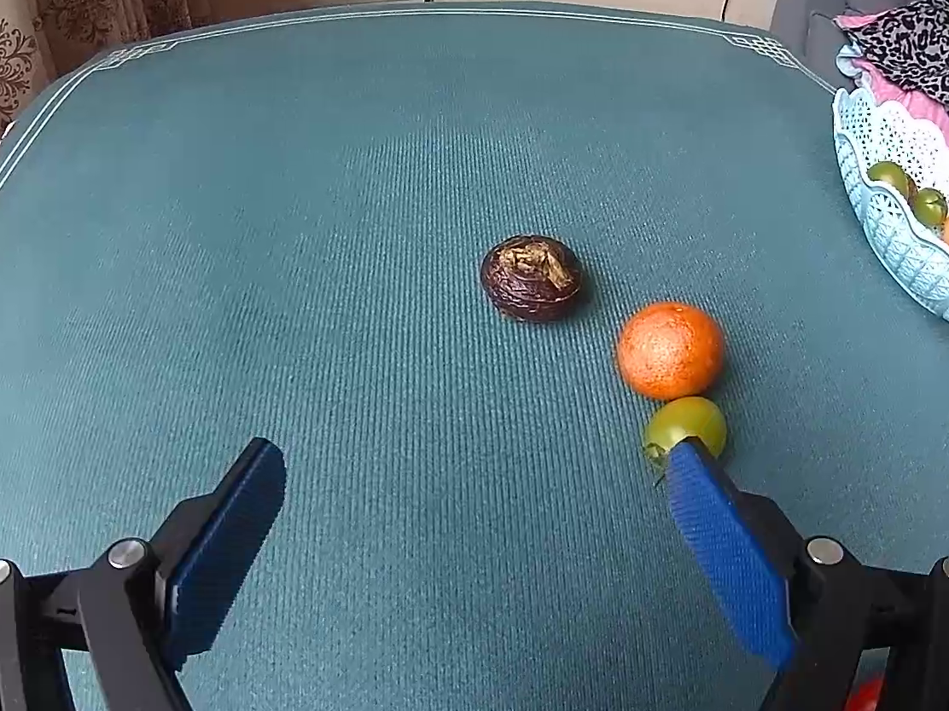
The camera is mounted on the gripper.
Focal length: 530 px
**If someone accidentally deleted half the image and the green tomato seen at (687, 424) vanished, which half went, right or left?**
right

**From the camera's view, is it untrue that the green tomato seen at (687, 424) is not to the left of the dark brown fruit seen at (531, 278)?**
no

